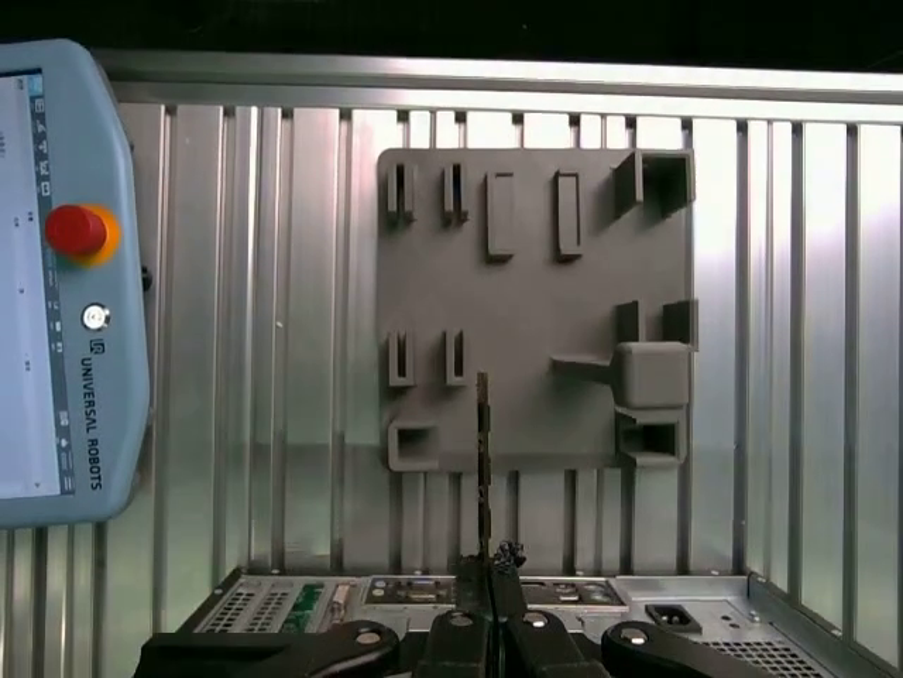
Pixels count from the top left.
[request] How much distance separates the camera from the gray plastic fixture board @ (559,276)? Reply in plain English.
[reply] From the viewpoint of this photo, the gray plastic fixture board @ (559,276) is 37.6 centimetres away.
